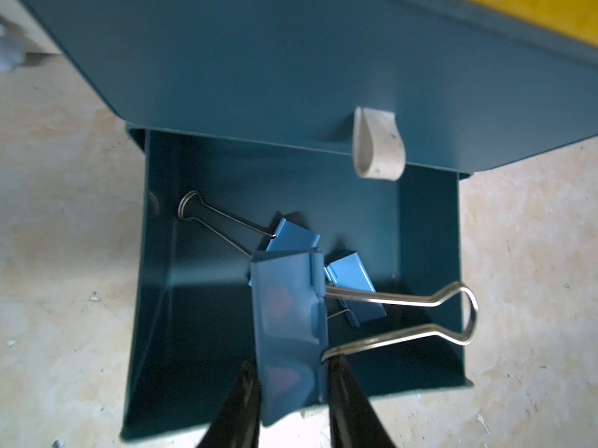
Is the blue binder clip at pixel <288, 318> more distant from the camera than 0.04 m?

yes

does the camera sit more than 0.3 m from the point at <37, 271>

no

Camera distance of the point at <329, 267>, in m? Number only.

0.188

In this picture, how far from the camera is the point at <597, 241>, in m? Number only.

0.293

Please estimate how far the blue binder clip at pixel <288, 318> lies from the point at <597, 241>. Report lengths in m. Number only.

0.410

